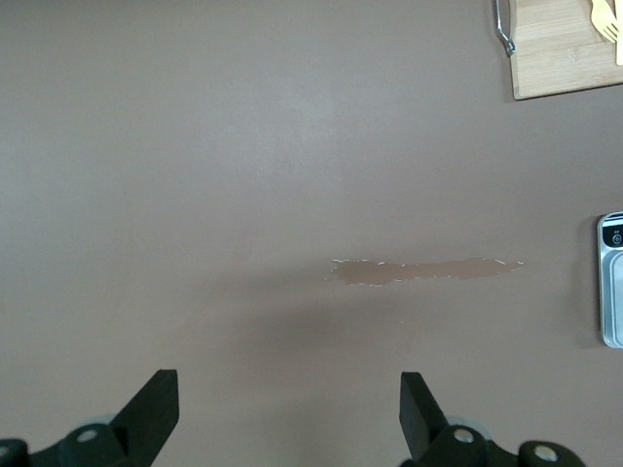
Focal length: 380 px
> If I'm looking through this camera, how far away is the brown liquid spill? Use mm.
559 mm.
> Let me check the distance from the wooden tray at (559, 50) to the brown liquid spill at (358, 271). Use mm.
Around 405 mm.
